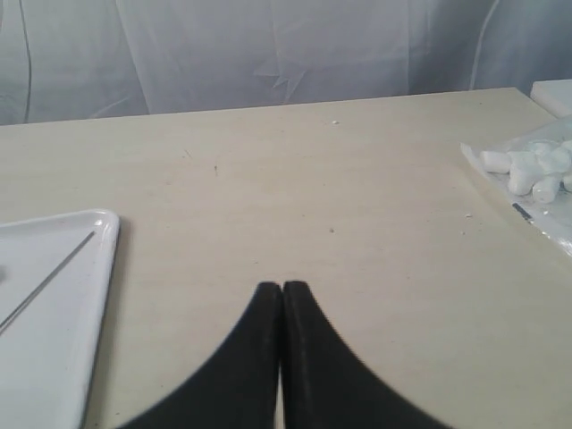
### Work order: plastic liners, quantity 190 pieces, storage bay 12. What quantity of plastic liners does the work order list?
The work order lists 190 pieces.

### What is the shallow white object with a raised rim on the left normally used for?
It is normally used for holding or carrying items.

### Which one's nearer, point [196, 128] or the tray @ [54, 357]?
The tray @ [54, 357]

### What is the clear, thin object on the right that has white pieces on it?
It looks like a clear plastic bag.

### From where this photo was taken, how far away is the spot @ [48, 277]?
38.6 cm

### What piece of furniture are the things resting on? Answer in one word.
Table

